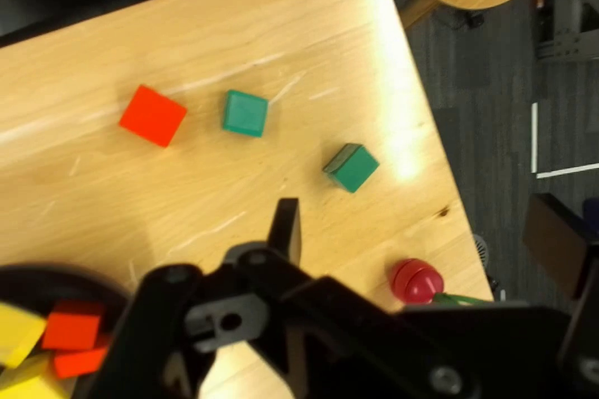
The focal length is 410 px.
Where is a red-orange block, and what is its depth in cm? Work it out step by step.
Location: (75, 316)
Edge pixels: (71, 350), (74, 300)
Size in pixels = √((74 − 71)² + (350 − 300)²) = 50 px
True size ≈ 3.7 cm
Depth = focal length × true size ÷ size in pixels = 410 × 3.7 ÷ 50 = 30.3 cm
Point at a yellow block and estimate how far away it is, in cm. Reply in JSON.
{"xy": [20, 335], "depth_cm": 30.0}
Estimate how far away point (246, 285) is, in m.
0.104
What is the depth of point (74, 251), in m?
0.346
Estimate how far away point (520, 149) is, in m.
1.557
